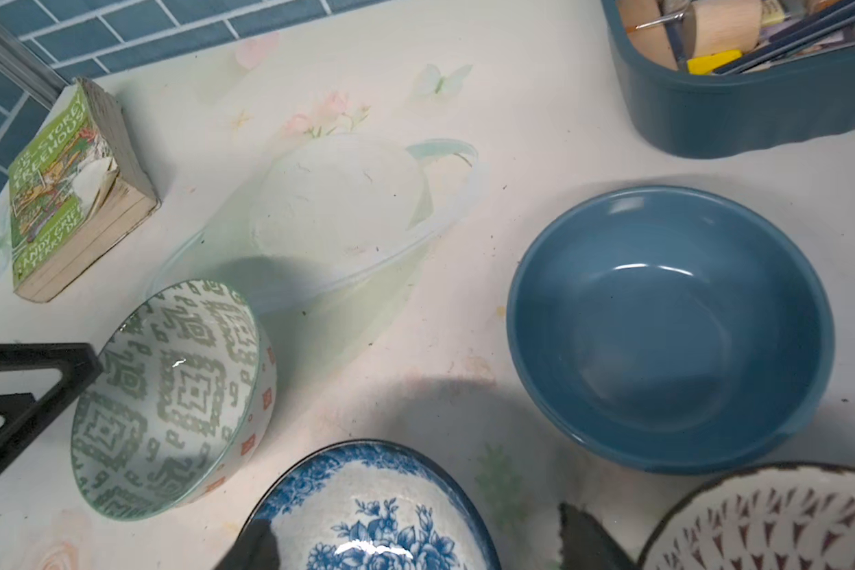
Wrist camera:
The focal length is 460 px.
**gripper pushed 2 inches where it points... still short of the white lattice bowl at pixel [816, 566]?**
no

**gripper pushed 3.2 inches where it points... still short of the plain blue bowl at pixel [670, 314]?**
yes

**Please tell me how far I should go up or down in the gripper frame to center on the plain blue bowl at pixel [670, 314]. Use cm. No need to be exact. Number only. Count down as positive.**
3

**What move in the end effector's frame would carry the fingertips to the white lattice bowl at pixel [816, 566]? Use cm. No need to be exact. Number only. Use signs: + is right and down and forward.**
(14, 7, 4)

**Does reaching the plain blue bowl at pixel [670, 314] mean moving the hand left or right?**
right

